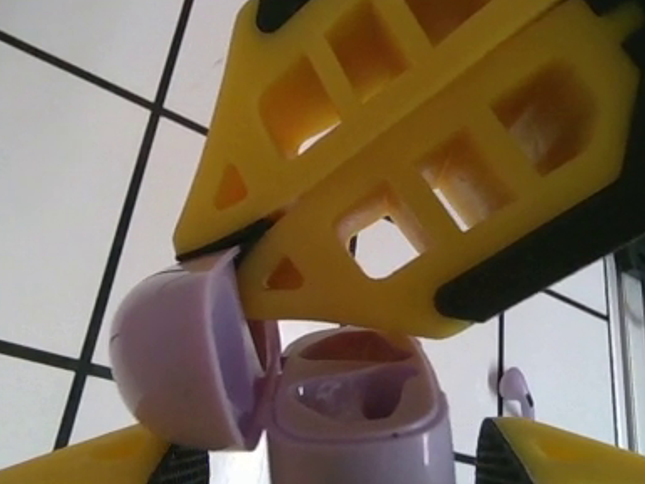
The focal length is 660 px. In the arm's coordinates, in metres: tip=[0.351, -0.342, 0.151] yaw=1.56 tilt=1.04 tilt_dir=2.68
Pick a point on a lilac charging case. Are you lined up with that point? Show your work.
Lilac charging case: pixel (349, 411)
Spot straight below the gripper: (343, 447)
Offset right in the picture ≈ -0.009 m
Offset up in the picture ≈ 0.003 m
Picture right, in the arm's axes = (cos(yaw), sin(yaw)) = (cos(1.56), sin(1.56)) = (0.011, 1.000)
Picture up, in the arm's axes = (-sin(yaw), cos(yaw)) = (-1.000, 0.011)
Move = offset right × picture right + offset up × picture up = -0.009 × (0.011, 1.000) + 0.003 × (-1.000, 0.011) = (-0.003, -0.009) m
New position = tip + move = (0.351, -0.342) + (-0.003, -0.009) = (0.348, -0.351) m
Length of the move = √((-0.003)² + (-0.009)²) = 0.009 m
Lined up (within 0.02 m)? 0.009 < 0.02, so yes
